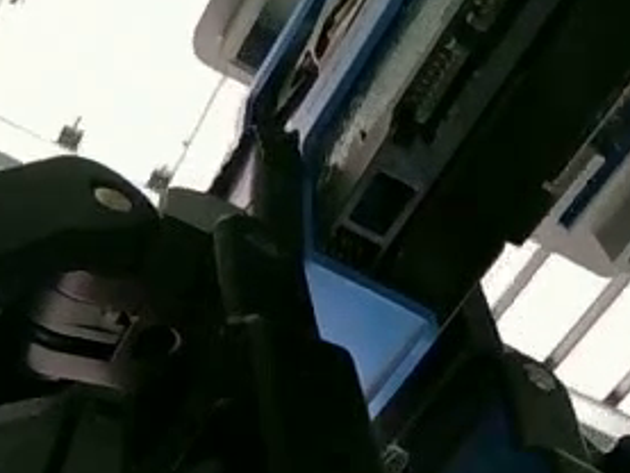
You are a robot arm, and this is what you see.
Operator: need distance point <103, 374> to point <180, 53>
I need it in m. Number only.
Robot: 0.263
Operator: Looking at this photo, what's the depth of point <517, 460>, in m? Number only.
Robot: 0.107
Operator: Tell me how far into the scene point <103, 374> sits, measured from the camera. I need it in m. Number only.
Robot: 0.106
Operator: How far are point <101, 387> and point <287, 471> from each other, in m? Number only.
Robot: 0.038
